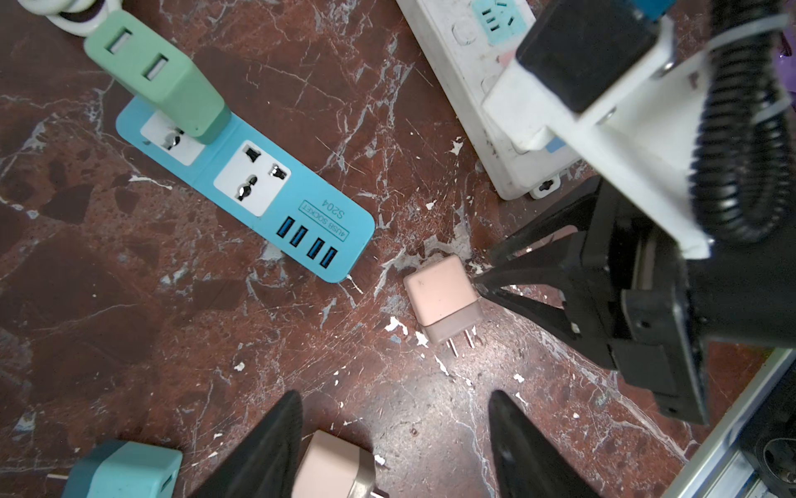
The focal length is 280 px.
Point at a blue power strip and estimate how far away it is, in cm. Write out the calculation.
Pixel: (266, 194)
Endpoints: (223, 208), (271, 141)
Size in the image = sqrt((271 - 223)^2 + (208 - 141)^2) = 82 px
Real size: about 4.8 cm
Depth = focal length * real size / size in the image = 280 * 4.8 / 82 = 16.4 cm
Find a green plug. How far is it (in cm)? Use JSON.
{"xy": [158, 73], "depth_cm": 12.6}
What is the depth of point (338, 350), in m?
0.200
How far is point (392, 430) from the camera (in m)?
0.200
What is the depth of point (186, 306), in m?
0.188
